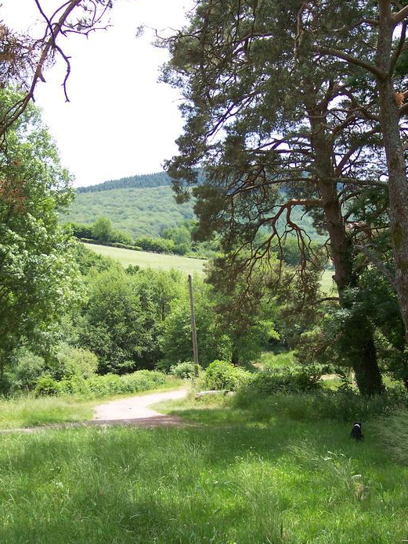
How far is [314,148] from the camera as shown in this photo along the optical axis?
48.9ft

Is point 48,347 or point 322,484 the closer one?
point 322,484

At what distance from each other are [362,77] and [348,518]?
39.9 ft

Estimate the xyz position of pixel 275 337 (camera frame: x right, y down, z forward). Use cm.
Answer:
(765, 703, 5350)

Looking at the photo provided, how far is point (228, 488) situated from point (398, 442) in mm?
4264

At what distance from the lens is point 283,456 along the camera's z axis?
746 centimetres

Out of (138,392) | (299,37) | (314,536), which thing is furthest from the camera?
(138,392)

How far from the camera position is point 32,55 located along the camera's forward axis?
5.67m

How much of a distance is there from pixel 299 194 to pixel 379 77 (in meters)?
6.65

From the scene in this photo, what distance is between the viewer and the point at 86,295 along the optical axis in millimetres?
28857

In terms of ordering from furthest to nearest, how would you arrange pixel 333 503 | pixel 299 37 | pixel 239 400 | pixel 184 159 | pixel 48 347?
pixel 48 347 → pixel 239 400 → pixel 184 159 → pixel 299 37 → pixel 333 503

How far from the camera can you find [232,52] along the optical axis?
337 inches

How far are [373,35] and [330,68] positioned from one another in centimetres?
525

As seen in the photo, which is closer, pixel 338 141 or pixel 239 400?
pixel 338 141

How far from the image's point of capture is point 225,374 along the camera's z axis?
26431 mm

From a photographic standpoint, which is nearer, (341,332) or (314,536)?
(314,536)

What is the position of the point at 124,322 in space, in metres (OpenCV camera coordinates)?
(-10.46, 6.64, 65.58)

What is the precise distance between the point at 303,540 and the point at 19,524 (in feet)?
8.16

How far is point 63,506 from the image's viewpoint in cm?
489

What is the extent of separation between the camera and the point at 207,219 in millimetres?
15455

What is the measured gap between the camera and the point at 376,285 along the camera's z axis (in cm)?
1504

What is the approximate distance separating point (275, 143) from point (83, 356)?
42395 mm

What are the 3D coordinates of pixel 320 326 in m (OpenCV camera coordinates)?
(4.34, 2.03, 18.53)
